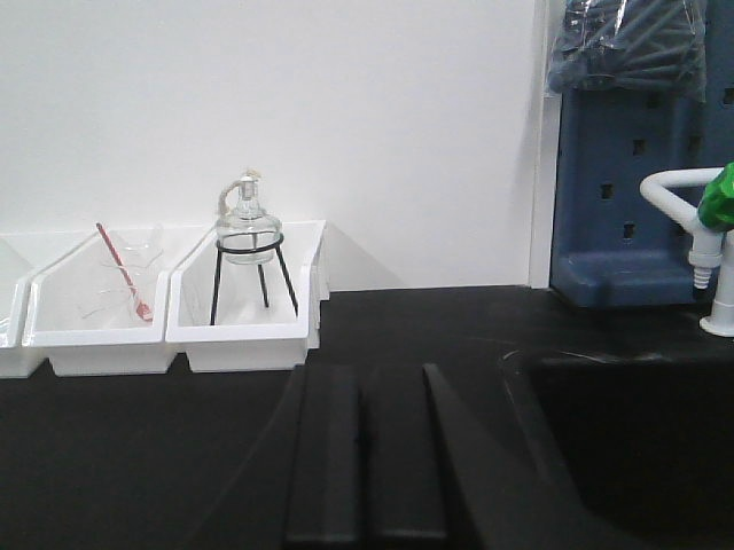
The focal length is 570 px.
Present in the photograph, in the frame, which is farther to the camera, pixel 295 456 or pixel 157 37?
pixel 157 37

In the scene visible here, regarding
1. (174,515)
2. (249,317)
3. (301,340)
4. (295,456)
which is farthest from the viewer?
(249,317)

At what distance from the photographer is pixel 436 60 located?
2.380 ft

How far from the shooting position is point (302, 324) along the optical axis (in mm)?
608

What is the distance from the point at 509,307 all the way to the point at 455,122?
257 millimetres

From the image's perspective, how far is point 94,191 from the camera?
31.49 inches

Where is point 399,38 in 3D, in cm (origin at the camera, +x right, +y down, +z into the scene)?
(4.2, -27.6, 71.7)

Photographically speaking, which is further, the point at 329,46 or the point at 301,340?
the point at 329,46

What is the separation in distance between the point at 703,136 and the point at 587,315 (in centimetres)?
26.8

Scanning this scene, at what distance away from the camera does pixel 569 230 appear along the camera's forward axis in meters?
0.769

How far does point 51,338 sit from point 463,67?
0.582 metres

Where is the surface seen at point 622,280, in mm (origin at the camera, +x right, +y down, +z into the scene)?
(318, 29, 711)

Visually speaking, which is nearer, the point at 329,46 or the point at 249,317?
the point at 329,46

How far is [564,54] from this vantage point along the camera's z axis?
0.637 m

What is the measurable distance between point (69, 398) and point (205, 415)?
16.5cm

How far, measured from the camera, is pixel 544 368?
0.624 m

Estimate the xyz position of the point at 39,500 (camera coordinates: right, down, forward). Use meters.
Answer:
(-0.273, 0.204, 0.480)

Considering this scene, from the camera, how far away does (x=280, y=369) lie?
0.647 metres

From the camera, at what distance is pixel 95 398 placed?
61.7 cm

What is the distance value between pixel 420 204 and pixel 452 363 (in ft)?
0.815

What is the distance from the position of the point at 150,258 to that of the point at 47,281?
0.159 metres

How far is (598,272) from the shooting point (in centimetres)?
73.1

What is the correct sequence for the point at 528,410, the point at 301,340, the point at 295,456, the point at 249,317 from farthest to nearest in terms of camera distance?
1. the point at 249,317
2. the point at 301,340
3. the point at 528,410
4. the point at 295,456
